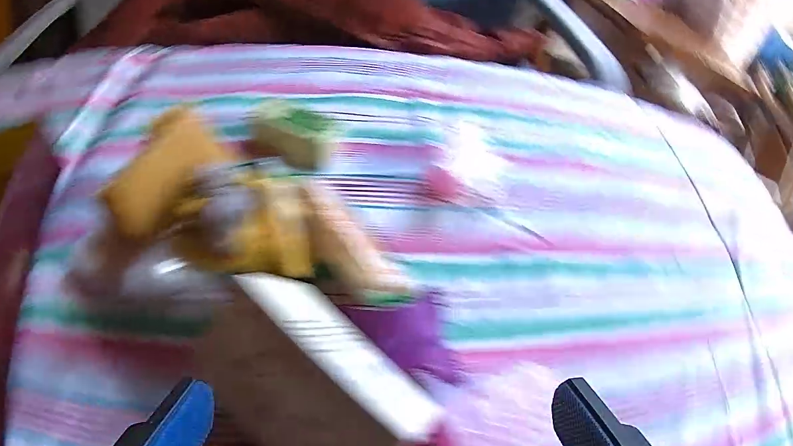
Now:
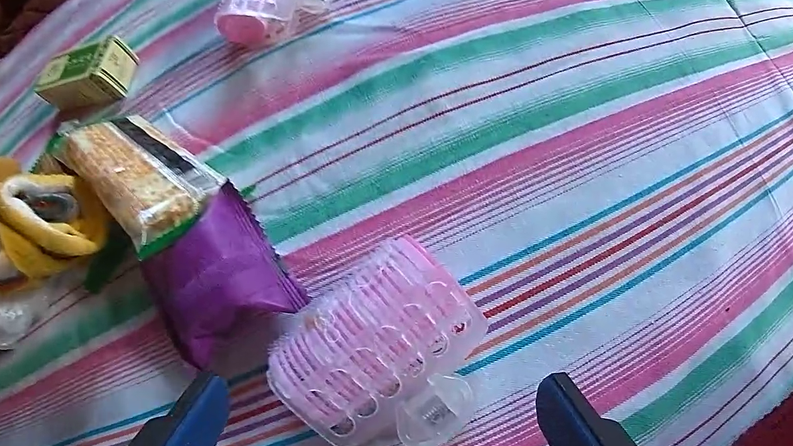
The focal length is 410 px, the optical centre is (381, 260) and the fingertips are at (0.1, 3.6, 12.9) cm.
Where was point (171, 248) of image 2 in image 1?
[389, 308]
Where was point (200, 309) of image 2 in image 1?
[395, 355]
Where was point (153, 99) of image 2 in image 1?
[350, 190]
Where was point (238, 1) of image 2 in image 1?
[450, 162]
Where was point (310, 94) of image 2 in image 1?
[474, 252]
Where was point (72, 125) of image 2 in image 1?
[283, 166]
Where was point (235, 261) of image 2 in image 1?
[428, 339]
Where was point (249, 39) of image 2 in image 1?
[441, 191]
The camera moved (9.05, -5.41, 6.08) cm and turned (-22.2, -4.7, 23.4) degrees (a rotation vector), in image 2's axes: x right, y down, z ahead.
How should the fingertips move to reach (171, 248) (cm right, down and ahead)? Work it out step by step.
Match in image 1: (389, 308)
Lens distortion: too large to triangulate
Estimated depth ≈ 13.6 cm
Right of the camera ≈ -7.7 cm
Down from the camera ≈ -0.4 cm
From the fingertips = (right, down, depth) − fingertips = (-7.7, -0.4, 13.6) − (0.1, 3.6, 12.9) = (-7.8, -4.0, 0.7) cm
Is that point where the fingertips would close? no
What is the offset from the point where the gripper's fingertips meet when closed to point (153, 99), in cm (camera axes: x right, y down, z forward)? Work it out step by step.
Match in image 1: (350, 190)
Lens distortion: too large to triangulate
Estimated depth ≈ 19.5 cm
Right of the camera ≈ -13.1 cm
Down from the camera ≈ -9.2 cm
From the fingertips = (right, down, depth) − fingertips = (-13.1, -9.2, 19.5) − (0.1, 3.6, 12.9) = (-13.2, -12.8, 6.6) cm
Is that point where the fingertips would close? no
